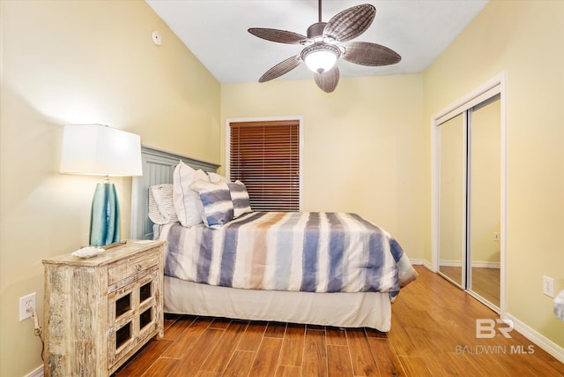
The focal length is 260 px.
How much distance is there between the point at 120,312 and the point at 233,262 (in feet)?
2.42

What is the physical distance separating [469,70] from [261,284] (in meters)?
2.83

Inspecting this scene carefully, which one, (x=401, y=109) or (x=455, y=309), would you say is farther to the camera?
(x=401, y=109)

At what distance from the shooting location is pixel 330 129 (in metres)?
3.71

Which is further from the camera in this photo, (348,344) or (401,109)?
(401,109)

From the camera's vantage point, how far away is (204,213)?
2.01m

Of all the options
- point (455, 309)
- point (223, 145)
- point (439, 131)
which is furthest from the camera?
point (223, 145)

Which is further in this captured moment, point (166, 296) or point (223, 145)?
point (223, 145)

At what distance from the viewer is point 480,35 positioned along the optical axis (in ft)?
7.71

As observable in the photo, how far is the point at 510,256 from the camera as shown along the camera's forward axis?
1985 mm

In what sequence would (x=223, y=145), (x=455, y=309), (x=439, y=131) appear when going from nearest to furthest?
1. (x=455, y=309)
2. (x=439, y=131)
3. (x=223, y=145)

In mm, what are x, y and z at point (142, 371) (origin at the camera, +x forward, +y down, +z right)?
(1449, 1035, -793)

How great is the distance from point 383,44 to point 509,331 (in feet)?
9.51

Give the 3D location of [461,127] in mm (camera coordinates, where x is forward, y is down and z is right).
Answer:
(2764, -658, 1941)

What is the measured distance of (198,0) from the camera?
2.19m

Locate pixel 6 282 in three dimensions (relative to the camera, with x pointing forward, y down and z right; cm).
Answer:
(124, 45, -133)

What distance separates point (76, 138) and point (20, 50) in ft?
1.59

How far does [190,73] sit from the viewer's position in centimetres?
303

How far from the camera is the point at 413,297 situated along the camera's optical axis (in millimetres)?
2453

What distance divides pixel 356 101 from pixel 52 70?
328cm

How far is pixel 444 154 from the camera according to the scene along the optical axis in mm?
3141

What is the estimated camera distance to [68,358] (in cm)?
127

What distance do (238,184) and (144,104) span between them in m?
1.21
